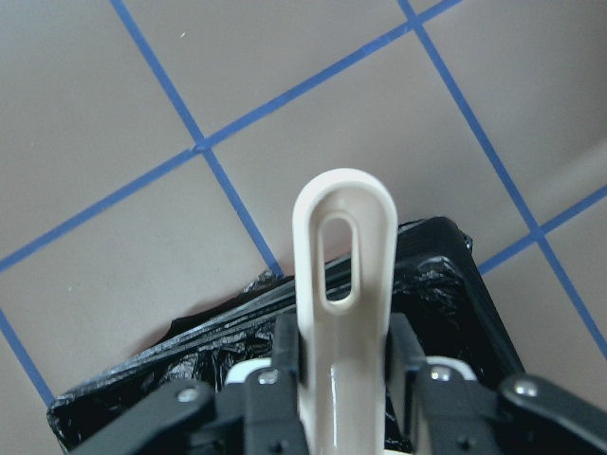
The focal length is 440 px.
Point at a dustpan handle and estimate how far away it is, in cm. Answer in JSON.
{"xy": [342, 389], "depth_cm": 16.0}
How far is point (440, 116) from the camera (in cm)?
43.4
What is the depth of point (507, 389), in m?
0.104
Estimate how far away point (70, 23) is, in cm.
41.5
